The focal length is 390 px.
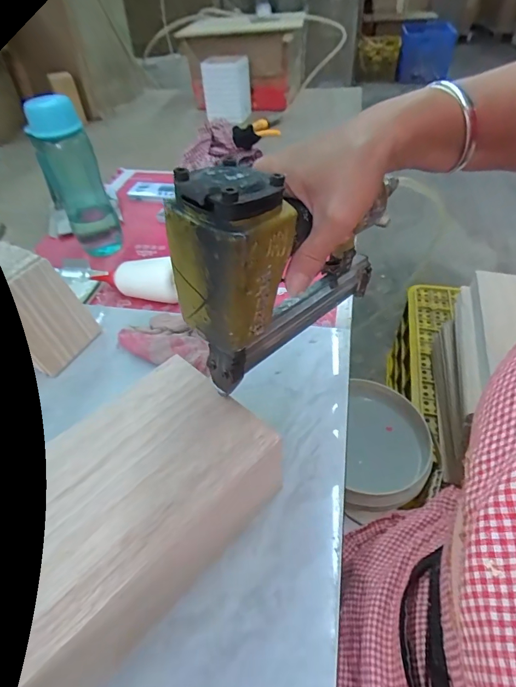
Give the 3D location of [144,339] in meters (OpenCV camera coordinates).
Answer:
(-0.135, -0.005, 0.466)

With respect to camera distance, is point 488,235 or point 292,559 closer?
point 292,559

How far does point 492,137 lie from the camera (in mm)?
276

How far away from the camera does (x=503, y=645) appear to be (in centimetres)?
12.3

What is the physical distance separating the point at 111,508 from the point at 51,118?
538 millimetres

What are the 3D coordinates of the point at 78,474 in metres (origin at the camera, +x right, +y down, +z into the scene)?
(-0.127, 0.093, 0.278)

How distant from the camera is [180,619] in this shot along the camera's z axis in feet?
0.95

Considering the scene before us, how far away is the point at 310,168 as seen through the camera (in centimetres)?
25.2

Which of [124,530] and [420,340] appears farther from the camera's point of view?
[420,340]

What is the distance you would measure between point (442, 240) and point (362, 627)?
185.7 centimetres

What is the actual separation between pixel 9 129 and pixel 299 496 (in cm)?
150.1

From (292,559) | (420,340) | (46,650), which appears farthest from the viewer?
(420,340)

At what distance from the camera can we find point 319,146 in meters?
0.25

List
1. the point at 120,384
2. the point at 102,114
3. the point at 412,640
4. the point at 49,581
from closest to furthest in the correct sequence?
the point at 49,581 < the point at 412,640 < the point at 120,384 < the point at 102,114

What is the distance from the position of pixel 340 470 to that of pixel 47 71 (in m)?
1.39

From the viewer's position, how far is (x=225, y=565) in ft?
1.03

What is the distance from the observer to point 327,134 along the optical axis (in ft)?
0.82

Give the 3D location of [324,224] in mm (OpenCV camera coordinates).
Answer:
(43, -78, 259)

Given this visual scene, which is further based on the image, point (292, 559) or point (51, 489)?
point (292, 559)

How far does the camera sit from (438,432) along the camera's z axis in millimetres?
819

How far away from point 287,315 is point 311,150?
0.13 m

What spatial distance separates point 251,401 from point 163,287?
0.782ft

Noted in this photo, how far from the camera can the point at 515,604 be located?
0.416 feet
